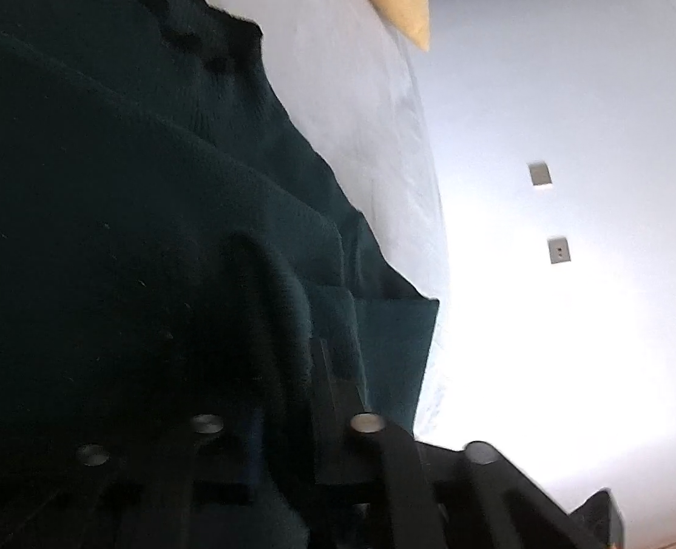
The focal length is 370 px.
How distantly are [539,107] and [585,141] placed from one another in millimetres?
289

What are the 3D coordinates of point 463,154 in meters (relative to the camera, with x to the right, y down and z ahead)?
(0.614, -0.563, 1.684)

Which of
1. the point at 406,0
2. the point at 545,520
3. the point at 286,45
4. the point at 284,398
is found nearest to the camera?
the point at 545,520

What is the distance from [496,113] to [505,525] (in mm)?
1953

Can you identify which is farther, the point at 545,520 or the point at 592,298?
the point at 592,298

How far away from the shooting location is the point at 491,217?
1.62m

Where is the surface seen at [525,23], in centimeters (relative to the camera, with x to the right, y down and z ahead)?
(111.9, -138.3, 159.5)

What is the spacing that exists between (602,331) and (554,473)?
730 millimetres

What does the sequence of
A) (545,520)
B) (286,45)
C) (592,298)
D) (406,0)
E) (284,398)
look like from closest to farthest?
(545,520)
(284,398)
(286,45)
(406,0)
(592,298)

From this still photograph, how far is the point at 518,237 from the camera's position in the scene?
1566 millimetres

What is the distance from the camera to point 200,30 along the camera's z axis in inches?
5.96

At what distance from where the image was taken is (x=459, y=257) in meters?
1.65

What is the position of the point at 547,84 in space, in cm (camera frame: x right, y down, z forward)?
(111.5, -94.9, 154.6)

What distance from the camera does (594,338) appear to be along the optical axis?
1413 millimetres

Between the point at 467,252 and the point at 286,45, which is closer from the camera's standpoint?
the point at 286,45

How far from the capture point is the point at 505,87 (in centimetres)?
163.3

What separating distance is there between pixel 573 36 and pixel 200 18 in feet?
7.46

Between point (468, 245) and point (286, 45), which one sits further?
point (468, 245)

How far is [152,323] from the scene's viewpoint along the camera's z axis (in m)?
0.11

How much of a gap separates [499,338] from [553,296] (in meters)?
0.31

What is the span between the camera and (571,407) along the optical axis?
1443mm

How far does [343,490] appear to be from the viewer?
0.07 m

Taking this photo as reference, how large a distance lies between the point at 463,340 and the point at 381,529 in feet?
5.49
